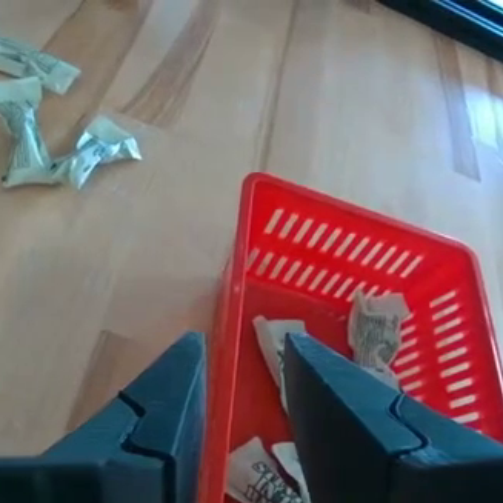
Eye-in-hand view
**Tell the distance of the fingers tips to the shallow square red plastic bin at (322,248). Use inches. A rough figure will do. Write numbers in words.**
Five inches

